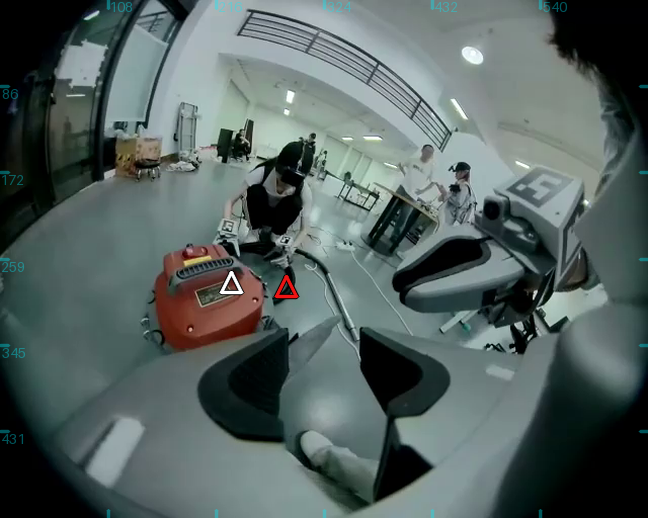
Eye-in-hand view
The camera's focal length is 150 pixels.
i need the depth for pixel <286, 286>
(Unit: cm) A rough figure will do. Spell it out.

eighty-nine centimetres

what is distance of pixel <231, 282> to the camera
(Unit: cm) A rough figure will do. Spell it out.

twenty-seven centimetres

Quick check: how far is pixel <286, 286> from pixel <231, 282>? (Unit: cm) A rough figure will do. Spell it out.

sixty-three centimetres

